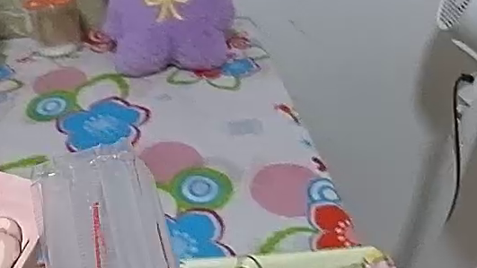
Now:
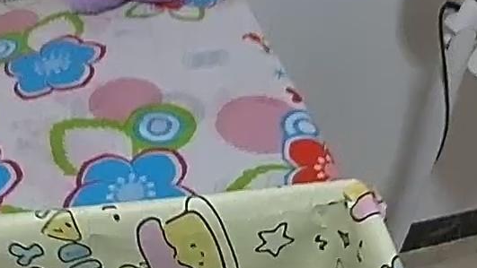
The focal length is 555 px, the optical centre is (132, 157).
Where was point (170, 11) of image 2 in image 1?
[208, 79]
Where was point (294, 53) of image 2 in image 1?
[318, 120]
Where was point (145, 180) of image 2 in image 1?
[187, 236]
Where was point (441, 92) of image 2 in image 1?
[453, 159]
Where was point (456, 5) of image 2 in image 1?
[470, 78]
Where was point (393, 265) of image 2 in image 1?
out of view
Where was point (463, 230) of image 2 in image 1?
out of view
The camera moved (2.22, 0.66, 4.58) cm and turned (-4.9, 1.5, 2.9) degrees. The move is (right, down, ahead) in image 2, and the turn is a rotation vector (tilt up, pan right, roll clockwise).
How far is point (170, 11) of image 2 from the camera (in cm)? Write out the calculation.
Match in image 1: (208, 79)
Lens distortion: small
With the camera's turn undone = (208, 79) rotated by (4.9, -1.5, -2.9) degrees = (189, 27)
Parallax in x = 189 - 170 = 19 px
Pixels from centre = 189 - 132 = 57 px
Depth = (focal length × move right - pixels from centre × move ahead) / parallax = (555 × 2.22 - 57 × 4.58) / 19 = (1232.1 - 261.06) / 19 = 971.04 / 19 = 51.1 cm
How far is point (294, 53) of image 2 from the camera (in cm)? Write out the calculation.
Match in image 1: (318, 120)
Lens distortion: too large to triangulate
Depth by eye ≈ 74.8 cm
